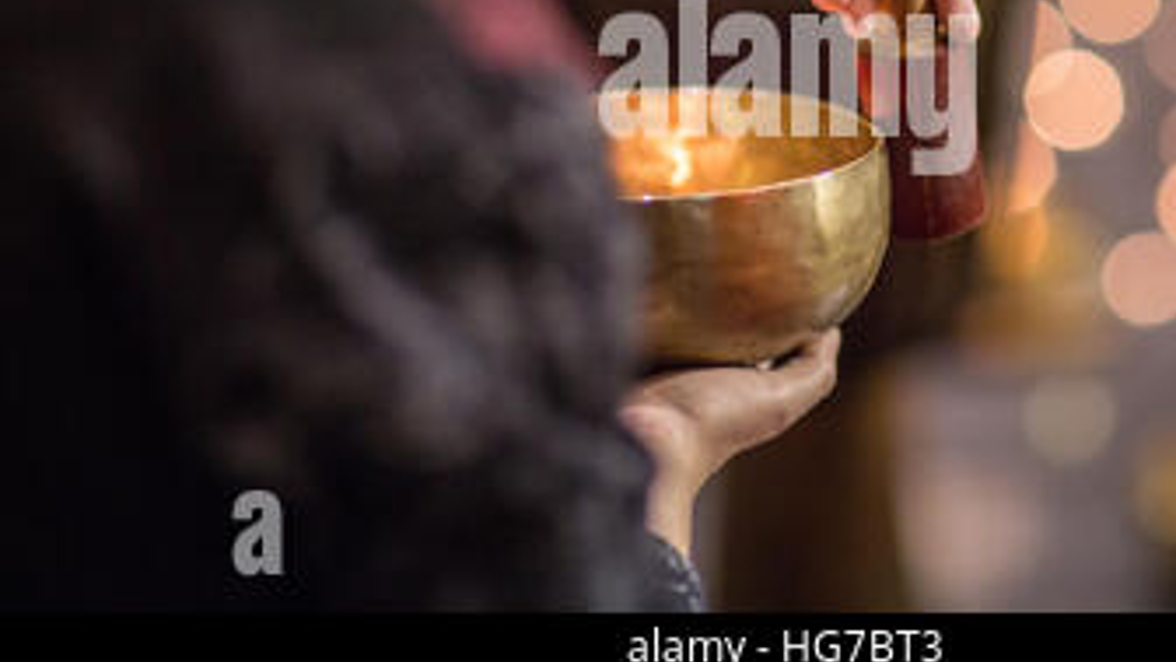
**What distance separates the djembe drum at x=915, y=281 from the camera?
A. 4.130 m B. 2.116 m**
B. 2.116 m

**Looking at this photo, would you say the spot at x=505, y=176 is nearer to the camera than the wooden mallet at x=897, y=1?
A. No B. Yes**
B. Yes

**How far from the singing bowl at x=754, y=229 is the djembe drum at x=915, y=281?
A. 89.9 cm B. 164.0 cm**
A. 89.9 cm

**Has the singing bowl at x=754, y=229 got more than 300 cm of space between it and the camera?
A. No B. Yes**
A. No

